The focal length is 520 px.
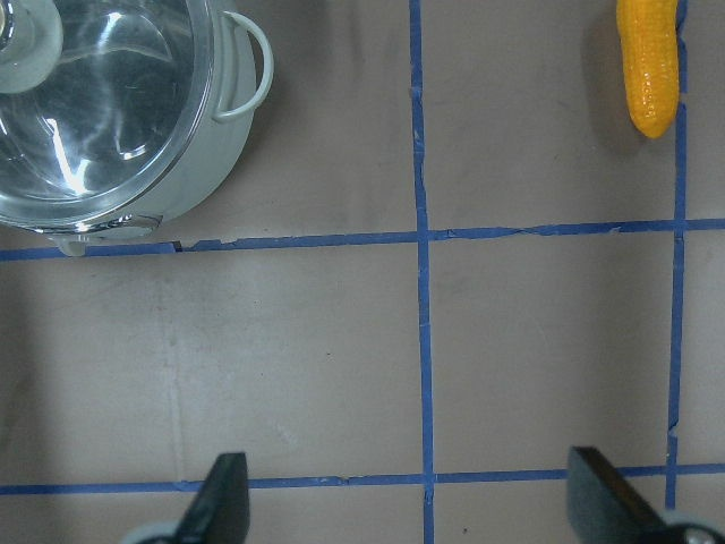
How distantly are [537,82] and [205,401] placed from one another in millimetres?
432

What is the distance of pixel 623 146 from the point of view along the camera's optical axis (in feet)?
1.557

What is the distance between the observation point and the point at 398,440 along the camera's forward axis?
0.511 metres

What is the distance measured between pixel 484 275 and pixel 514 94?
166 millimetres

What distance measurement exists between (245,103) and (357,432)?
31.8 cm

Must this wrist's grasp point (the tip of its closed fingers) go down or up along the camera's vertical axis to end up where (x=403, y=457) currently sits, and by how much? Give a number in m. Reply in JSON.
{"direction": "down", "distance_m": 0.125}

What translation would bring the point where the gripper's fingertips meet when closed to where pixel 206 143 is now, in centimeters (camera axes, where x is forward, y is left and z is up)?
(21.0, 12.6, 14.8)

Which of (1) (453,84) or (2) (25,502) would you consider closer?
(1) (453,84)

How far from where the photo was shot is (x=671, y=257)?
485 millimetres

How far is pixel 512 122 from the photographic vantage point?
1.556 feet

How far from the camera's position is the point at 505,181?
0.481 meters

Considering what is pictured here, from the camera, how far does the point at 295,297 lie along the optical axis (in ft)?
1.631

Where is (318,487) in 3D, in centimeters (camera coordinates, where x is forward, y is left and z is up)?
(51.9, 5.0, -21.8)

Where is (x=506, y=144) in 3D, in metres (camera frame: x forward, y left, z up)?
(0.477, -0.125, 0.113)

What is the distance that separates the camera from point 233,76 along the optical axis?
0.363 meters

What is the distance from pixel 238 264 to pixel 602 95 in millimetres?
367

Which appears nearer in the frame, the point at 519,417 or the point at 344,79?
the point at 344,79

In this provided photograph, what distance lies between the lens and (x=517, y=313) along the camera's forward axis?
0.494m

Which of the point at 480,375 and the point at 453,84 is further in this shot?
the point at 480,375

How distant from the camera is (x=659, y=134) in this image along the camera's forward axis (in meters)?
0.453

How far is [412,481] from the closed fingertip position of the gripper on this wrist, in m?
0.387

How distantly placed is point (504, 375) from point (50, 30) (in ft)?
1.511

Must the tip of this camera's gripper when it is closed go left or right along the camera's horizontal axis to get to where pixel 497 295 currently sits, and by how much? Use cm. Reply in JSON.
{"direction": "right", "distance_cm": 11.0}

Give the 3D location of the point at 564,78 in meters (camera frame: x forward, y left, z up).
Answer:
(0.469, -0.175, 0.170)

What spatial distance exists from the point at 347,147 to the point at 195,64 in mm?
166
